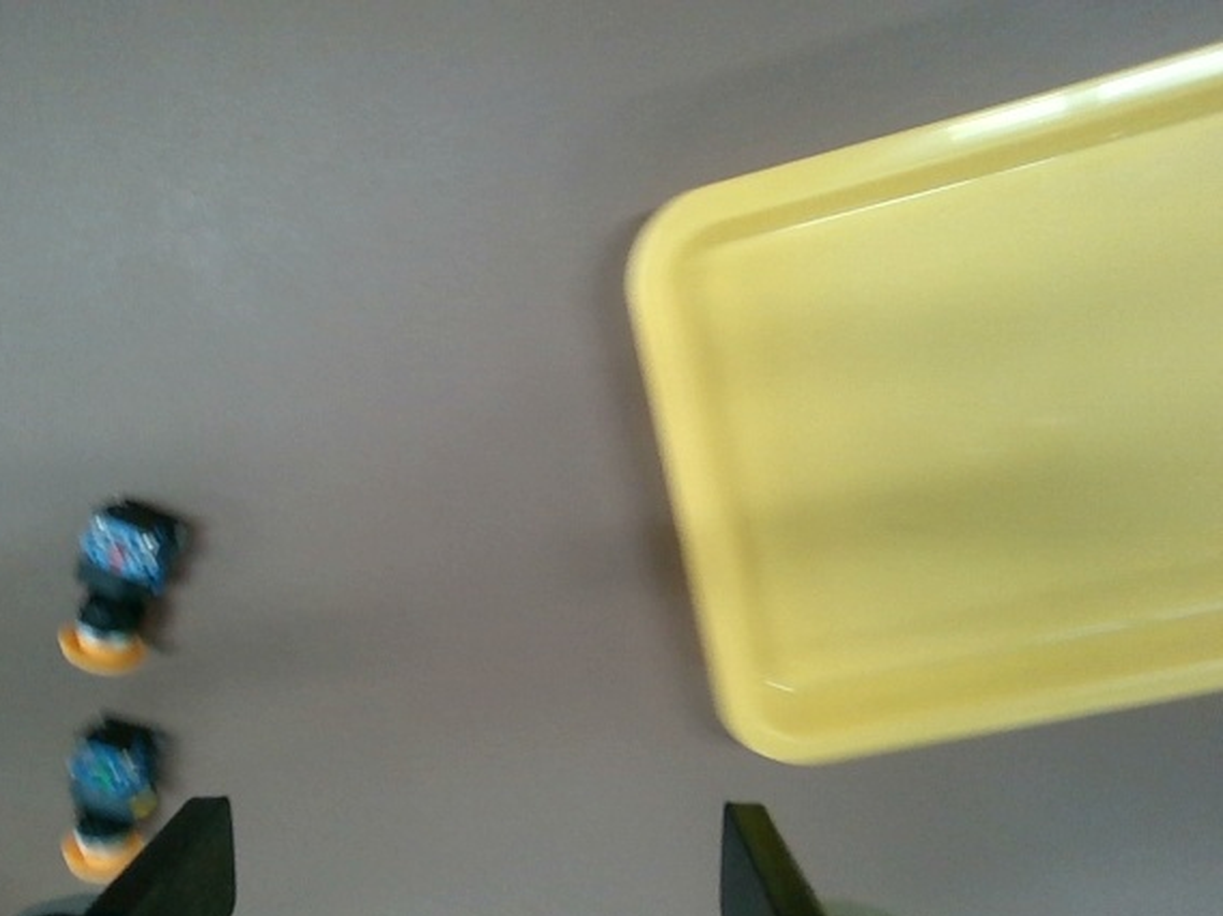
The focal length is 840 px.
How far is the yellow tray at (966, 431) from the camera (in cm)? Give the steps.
Physical size ≈ 26.7 cm
Opposite edges: (916, 129), (1031, 724)
Apparent size = √((1031 - 916)² + (724 - 129)²) = 606 px
Distance = focal length × physical size / apparent size = 840 × 26.7 / 606 = 37.0 cm
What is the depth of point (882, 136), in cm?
34.0
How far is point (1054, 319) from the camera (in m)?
0.358
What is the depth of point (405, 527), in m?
0.402
